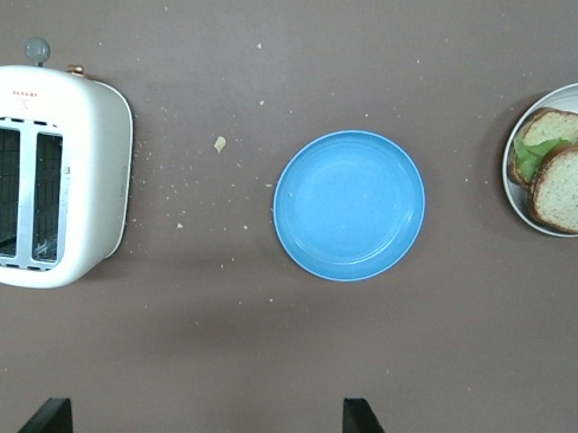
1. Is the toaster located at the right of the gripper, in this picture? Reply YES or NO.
NO
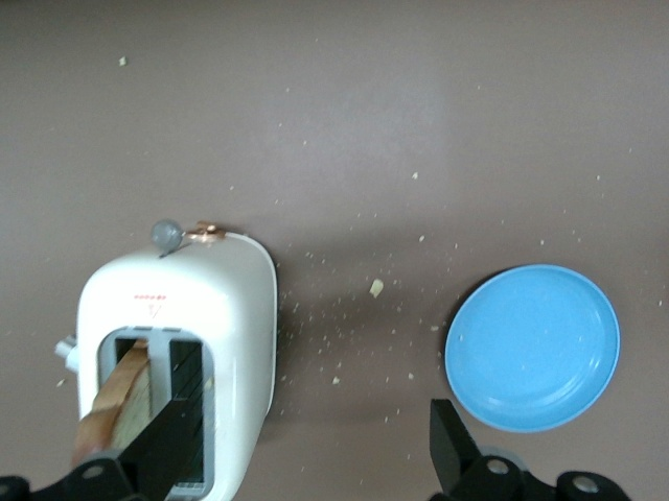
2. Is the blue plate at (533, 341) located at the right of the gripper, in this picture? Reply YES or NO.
YES
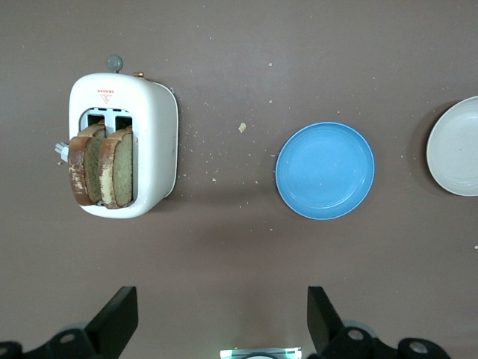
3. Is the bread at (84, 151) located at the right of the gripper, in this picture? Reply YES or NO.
NO
